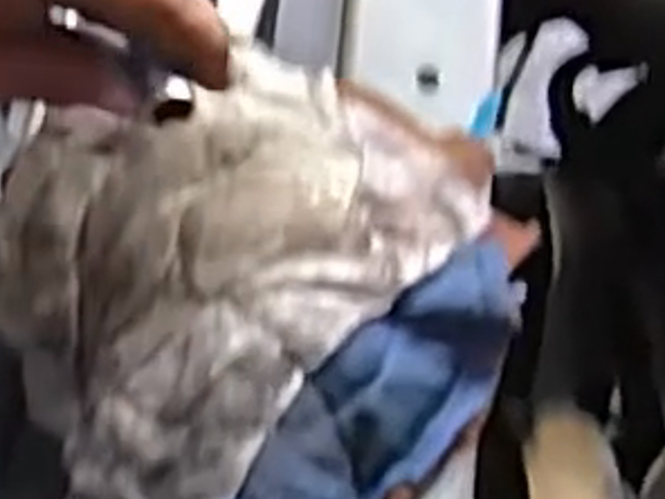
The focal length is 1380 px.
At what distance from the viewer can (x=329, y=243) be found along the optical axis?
17.86 inches

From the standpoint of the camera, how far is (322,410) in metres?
0.43

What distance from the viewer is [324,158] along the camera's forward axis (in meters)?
0.47

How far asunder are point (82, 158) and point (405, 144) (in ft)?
0.37

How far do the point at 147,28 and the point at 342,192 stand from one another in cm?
10.2

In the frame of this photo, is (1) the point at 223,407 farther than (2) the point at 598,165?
No

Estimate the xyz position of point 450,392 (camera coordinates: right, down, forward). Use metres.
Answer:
(0.038, 0.047, 0.457)

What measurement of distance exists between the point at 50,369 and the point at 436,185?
0.15m

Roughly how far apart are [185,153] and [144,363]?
74 millimetres

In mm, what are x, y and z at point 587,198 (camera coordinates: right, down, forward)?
(138, -27, 781)

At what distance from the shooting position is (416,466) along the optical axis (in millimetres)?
448

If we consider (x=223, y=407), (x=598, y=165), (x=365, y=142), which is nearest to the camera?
(x=223, y=407)

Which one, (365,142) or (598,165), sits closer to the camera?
(365,142)

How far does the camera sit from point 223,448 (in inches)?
16.53

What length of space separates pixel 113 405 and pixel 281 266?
70 mm

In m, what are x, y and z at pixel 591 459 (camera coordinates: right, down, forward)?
(0.120, 0.099, 0.665)

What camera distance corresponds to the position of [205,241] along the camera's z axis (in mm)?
448

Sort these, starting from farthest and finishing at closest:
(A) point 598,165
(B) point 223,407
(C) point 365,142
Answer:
(A) point 598,165 > (C) point 365,142 > (B) point 223,407

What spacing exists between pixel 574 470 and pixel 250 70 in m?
0.27

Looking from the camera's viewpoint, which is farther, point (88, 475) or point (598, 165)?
point (598, 165)

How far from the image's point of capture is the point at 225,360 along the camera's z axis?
43.1cm

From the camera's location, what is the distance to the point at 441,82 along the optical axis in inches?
19.86

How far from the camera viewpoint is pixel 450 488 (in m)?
0.46
